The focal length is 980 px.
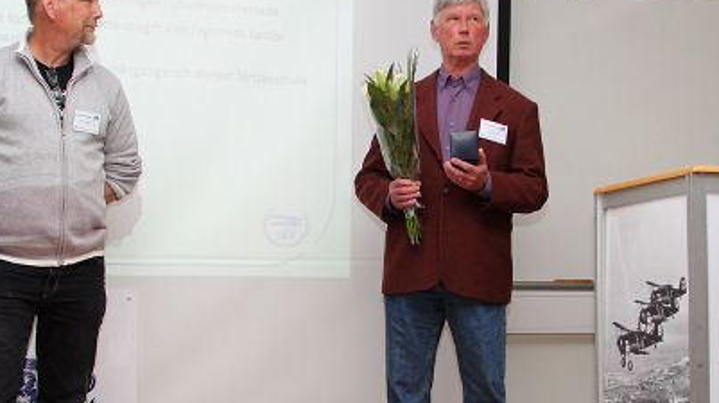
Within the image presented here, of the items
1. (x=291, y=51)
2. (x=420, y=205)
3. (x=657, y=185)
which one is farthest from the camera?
(x=291, y=51)

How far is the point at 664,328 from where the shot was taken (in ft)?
7.97

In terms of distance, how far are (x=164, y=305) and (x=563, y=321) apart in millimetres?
1549

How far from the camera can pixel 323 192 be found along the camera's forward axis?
3.57m

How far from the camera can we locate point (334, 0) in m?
3.63

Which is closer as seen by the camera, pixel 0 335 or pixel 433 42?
pixel 0 335

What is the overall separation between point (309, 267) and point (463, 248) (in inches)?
30.4

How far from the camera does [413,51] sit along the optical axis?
3681 mm

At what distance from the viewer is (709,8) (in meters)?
4.30

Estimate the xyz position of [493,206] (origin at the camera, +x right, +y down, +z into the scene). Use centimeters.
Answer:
(40, 2, 292)

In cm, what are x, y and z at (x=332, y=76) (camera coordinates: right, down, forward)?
(-10, -46, 362)

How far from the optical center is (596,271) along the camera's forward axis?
269 cm

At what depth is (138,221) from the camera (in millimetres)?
3388

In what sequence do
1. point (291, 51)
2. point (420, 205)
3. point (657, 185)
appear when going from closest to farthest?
point (657, 185), point (420, 205), point (291, 51)

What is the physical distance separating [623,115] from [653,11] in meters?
0.47

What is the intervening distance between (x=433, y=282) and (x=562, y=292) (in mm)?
1077

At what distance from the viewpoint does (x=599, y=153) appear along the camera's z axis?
4.10 metres

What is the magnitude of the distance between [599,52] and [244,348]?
1.93m

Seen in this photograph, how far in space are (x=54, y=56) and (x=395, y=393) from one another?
143 cm

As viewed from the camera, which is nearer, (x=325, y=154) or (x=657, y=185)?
(x=657, y=185)

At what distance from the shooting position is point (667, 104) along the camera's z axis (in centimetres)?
421

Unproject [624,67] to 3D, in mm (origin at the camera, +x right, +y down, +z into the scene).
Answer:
(1110, -561, 4157)

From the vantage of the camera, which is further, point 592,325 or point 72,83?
point 592,325
